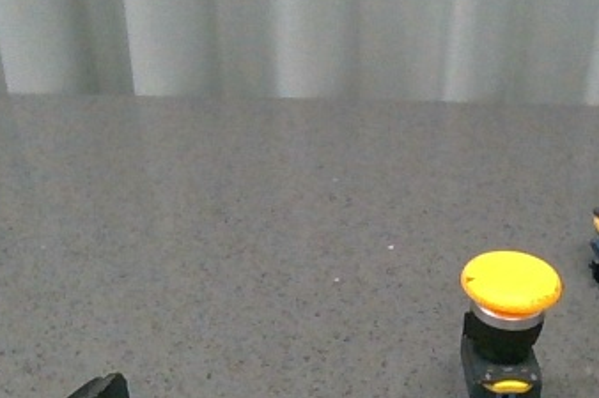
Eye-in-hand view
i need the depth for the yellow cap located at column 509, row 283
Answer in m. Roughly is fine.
0.27 meters
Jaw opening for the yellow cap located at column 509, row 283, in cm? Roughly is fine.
4 centimeters
